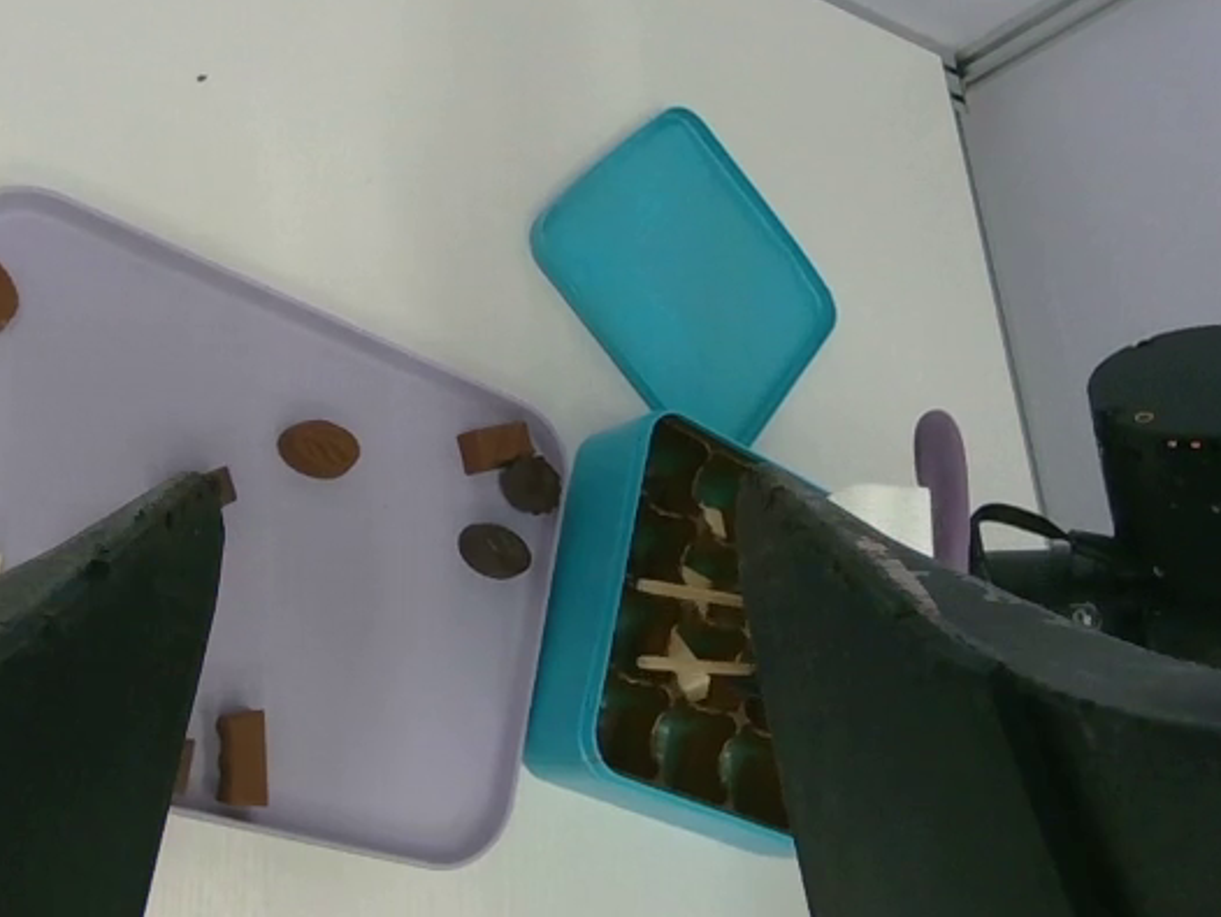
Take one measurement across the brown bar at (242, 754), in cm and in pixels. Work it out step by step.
Real size: about 3.4 cm
Endpoints: (242, 713), (242, 806)
Size in pixels = 806 - 713 = 93 px
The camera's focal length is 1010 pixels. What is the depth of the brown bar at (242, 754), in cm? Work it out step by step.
Distance = focal length * real size / size in pixels = 1010 * 3.4 / 93 = 36.9 cm
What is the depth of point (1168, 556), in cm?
26.6
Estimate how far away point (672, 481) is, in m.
0.520
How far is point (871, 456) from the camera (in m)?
0.669
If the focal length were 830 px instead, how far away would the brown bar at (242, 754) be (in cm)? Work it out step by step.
Distance = focal length * real size / size in pixels = 830 * 3.4 / 93 = 30.3 cm
